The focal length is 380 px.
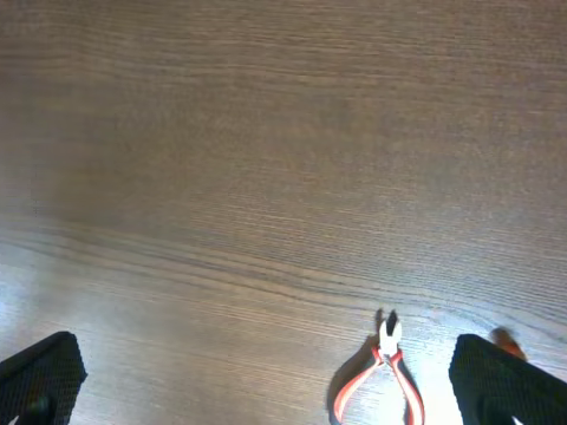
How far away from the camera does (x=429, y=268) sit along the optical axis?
0.309 m

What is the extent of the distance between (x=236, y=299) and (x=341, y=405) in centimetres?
12.7

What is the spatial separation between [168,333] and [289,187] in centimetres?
17.8

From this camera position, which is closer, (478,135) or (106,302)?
(478,135)

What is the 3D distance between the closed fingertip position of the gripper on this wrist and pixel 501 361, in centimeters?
5.2

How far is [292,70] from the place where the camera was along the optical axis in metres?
0.295

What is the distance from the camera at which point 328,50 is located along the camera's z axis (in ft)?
0.949

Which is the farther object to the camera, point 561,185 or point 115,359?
point 115,359

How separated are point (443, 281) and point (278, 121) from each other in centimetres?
18.2

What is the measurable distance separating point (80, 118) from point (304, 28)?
20.3cm

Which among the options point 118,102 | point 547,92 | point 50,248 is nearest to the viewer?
point 547,92

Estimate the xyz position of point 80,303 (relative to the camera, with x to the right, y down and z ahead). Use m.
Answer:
(-0.195, 0.088, 0.356)

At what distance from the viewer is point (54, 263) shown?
0.352 metres

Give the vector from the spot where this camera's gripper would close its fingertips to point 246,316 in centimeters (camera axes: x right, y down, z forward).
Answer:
(-2.8, 5.7, 24.1)

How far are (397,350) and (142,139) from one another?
27.6 centimetres

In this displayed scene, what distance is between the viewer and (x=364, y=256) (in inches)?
12.34

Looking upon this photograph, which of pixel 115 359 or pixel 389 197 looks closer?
pixel 389 197

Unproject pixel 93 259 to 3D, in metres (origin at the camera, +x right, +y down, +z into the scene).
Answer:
(-0.176, 0.043, 0.345)

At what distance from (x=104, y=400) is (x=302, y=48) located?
14.86 inches

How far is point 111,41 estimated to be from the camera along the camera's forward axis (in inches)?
12.13

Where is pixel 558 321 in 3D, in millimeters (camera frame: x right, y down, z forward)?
(210, 84, 304)

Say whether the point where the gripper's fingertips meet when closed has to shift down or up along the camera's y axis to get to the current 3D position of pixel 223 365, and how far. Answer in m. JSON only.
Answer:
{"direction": "down", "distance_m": 0.105}

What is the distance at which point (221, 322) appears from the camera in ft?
1.116

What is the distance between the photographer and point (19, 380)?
0.069m

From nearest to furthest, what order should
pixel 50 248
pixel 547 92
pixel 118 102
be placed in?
pixel 547 92
pixel 118 102
pixel 50 248

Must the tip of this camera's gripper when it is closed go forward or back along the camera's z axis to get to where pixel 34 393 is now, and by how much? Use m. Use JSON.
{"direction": "back", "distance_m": 0.020}

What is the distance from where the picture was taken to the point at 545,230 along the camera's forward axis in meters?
0.293
